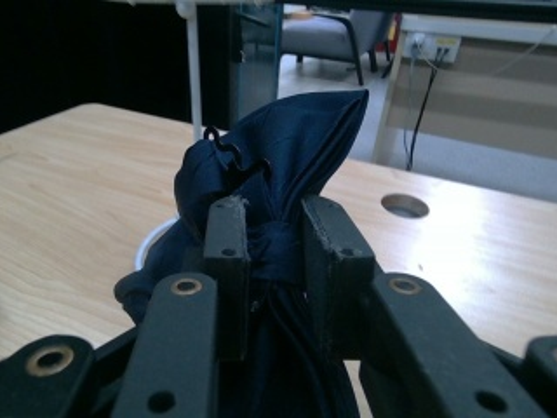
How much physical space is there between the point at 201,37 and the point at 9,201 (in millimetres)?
1158

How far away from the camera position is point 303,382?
89 millimetres

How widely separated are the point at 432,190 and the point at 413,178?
0.03m

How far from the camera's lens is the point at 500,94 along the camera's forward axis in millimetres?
1307

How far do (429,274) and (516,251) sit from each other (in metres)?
0.10

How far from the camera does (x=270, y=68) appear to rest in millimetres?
1899

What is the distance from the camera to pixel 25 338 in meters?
0.24

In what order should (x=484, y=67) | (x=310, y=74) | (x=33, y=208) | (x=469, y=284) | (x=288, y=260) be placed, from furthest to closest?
(x=310, y=74), (x=484, y=67), (x=33, y=208), (x=469, y=284), (x=288, y=260)

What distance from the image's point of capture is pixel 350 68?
3532 millimetres

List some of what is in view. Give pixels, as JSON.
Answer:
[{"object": "dark blue bow tie", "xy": [267, 175]}]

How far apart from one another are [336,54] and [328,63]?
77.4cm

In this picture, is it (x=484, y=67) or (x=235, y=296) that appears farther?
(x=484, y=67)

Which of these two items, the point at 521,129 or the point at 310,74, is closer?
the point at 521,129

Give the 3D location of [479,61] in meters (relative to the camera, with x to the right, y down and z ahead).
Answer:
(0.642, -0.474, 1.275)

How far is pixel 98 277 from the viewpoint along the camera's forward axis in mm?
296

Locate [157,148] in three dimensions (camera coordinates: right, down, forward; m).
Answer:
(-0.164, -0.081, 0.499)

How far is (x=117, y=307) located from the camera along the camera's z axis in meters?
0.27

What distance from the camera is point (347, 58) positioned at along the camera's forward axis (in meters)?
3.00
